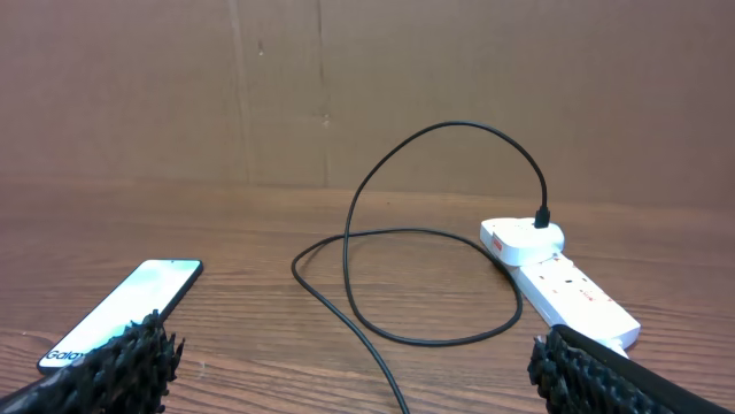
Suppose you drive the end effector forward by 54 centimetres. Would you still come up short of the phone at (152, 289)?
No
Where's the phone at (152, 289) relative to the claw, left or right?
Left
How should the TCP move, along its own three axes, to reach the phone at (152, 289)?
Left: 22.7 centimetres, down: 17.3 centimetres and forward: 24.8 centimetres
